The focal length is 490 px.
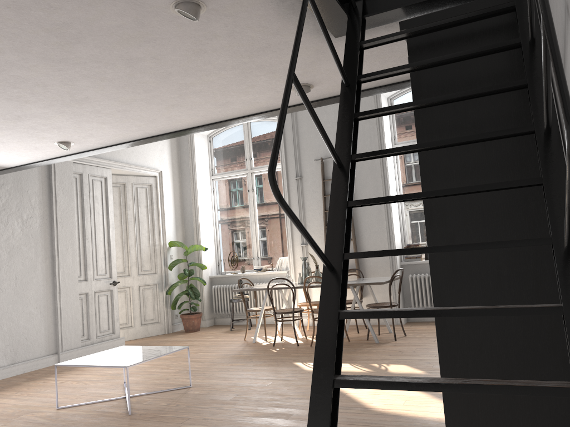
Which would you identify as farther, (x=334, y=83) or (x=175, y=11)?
(x=334, y=83)

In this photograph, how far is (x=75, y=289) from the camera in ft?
23.1

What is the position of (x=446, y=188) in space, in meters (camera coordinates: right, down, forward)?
(0.81, -0.15, 2.48)

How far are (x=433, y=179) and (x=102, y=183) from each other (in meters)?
6.38

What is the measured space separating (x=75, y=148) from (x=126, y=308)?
3.97 metres

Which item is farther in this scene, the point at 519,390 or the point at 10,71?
the point at 10,71

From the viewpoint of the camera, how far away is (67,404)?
4.52m

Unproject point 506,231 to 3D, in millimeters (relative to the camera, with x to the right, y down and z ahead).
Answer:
(1057, 63, 2353)

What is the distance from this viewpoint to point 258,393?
4.37 meters

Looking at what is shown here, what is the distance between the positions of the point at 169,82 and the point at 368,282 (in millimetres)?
3892

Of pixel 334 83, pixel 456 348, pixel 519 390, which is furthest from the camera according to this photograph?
pixel 334 83

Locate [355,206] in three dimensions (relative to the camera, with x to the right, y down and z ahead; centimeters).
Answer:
(30, -5, 210)

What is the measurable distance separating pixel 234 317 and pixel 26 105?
6273 millimetres

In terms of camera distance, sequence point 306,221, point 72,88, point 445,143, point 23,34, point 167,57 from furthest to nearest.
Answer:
point 306,221, point 72,88, point 167,57, point 23,34, point 445,143

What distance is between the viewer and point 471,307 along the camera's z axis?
65.8 inches

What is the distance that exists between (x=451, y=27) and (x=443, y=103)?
0.48m

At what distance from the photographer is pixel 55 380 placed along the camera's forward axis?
14.4 feet

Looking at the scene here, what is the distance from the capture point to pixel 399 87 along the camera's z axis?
3.90 metres

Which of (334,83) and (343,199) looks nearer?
(343,199)

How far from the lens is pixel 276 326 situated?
6678 millimetres

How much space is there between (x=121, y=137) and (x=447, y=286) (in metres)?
3.50

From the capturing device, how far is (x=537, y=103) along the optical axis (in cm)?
191

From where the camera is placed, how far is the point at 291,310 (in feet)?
22.4
